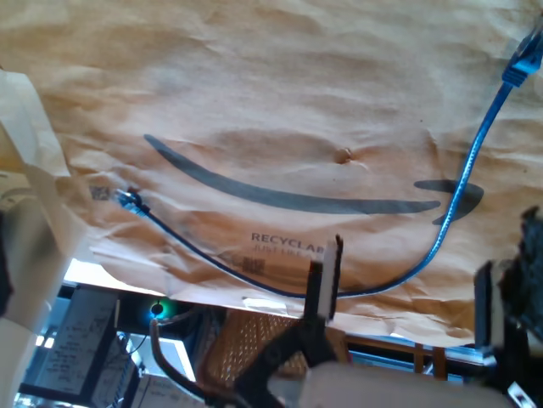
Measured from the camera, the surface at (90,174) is 46.5 cm away.
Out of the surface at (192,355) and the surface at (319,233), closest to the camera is the surface at (319,233).
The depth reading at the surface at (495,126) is 34.1 cm.
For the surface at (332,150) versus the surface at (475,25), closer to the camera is the surface at (475,25).
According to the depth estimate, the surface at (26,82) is 38.5 cm from the camera.
